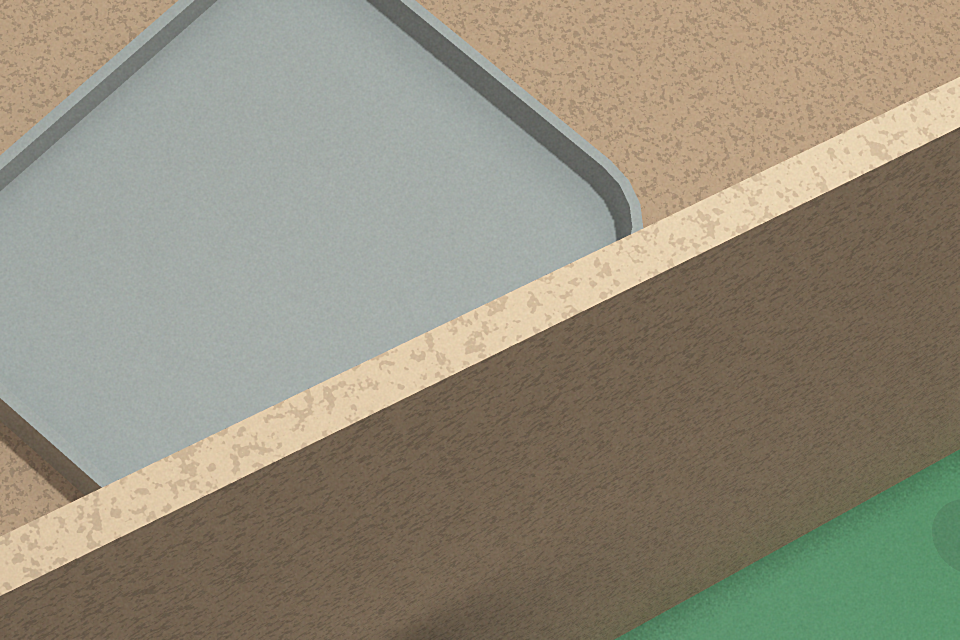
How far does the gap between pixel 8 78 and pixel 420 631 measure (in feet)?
0.630

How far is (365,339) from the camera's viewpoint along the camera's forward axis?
472 mm

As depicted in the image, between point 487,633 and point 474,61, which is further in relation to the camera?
point 474,61

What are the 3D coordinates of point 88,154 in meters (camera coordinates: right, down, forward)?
(-0.080, -0.034, 0.478)

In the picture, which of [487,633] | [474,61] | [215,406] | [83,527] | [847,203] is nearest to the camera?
[83,527]

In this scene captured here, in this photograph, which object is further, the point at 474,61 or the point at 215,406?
the point at 474,61

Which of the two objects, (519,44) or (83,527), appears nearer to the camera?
(83,527)

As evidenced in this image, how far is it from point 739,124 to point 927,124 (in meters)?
0.254

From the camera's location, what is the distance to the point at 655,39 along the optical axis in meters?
0.518

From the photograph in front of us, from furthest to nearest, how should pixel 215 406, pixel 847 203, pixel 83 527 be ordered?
pixel 215 406 → pixel 847 203 → pixel 83 527

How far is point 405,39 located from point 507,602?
175mm

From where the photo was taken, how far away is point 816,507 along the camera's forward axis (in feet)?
1.488

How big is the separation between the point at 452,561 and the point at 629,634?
0.154 meters

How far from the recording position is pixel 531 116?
49.3cm

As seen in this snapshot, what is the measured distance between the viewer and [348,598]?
0.300m

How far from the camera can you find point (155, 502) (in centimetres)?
22.5

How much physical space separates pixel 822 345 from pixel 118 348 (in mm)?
183

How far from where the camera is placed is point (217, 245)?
0.475 metres

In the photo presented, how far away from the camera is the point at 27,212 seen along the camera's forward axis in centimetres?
47.1

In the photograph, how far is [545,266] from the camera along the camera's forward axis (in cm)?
48.6

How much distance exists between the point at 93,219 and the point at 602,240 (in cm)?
10.6

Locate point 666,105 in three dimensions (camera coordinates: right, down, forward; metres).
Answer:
(0.041, -0.047, 0.511)

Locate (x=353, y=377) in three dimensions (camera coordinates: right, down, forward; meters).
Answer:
(-0.013, 0.006, 0.234)
